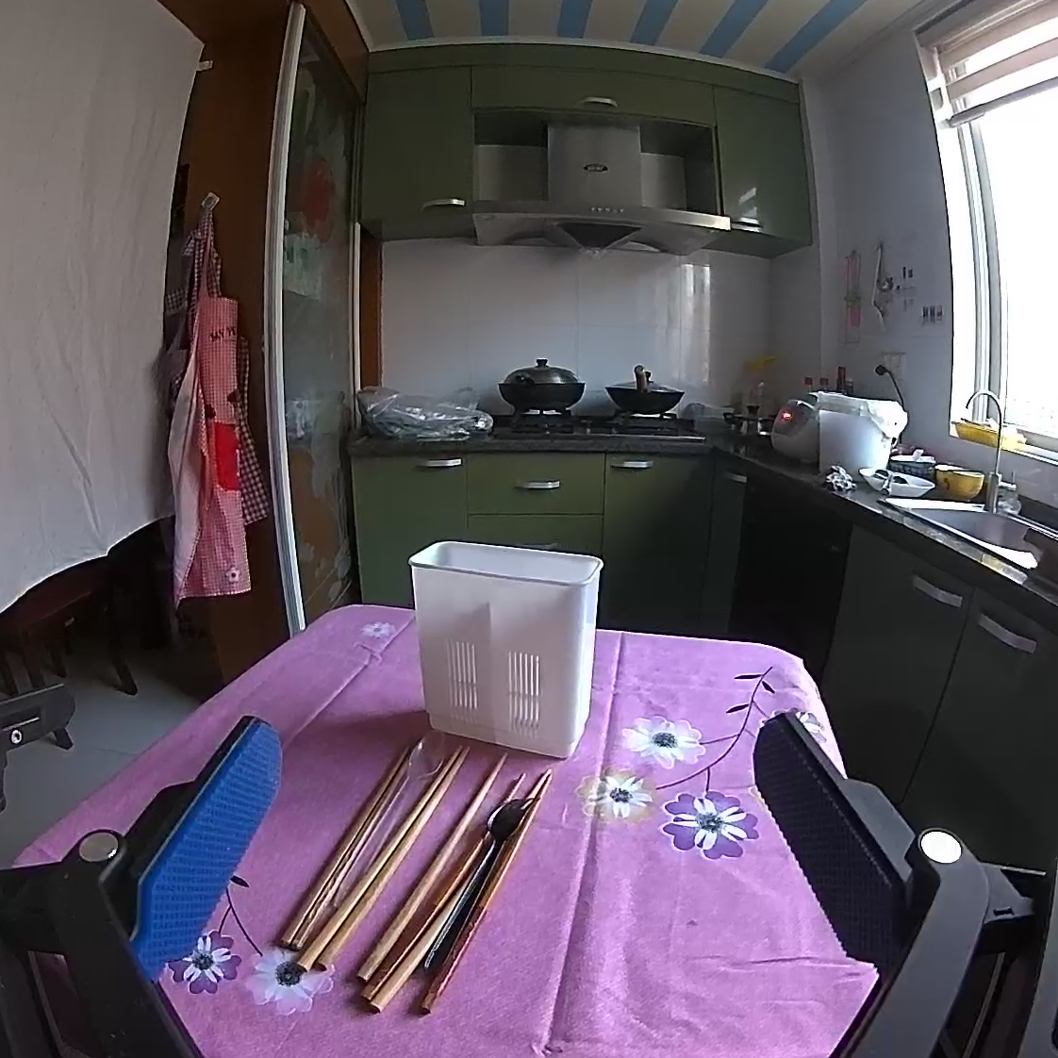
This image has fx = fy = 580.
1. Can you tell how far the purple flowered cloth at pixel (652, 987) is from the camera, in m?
Roughly 0.248 m.
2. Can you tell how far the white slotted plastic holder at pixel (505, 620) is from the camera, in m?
Roughly 0.429 m.
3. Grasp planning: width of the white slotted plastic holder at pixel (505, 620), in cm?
It measures about 13.9 cm.
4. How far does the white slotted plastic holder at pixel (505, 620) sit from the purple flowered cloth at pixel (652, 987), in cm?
Looks like 27.4 cm.
